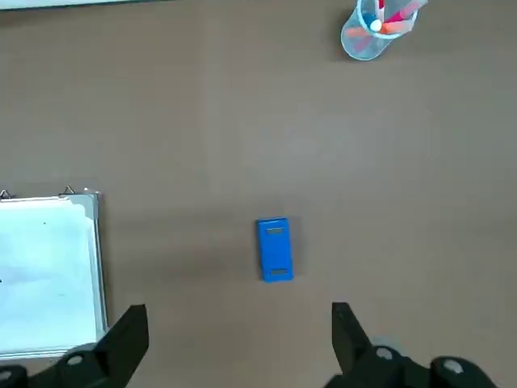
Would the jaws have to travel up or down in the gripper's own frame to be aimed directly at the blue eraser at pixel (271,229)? down
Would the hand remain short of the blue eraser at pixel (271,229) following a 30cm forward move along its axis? yes
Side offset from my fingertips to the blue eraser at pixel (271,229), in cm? right 2.8
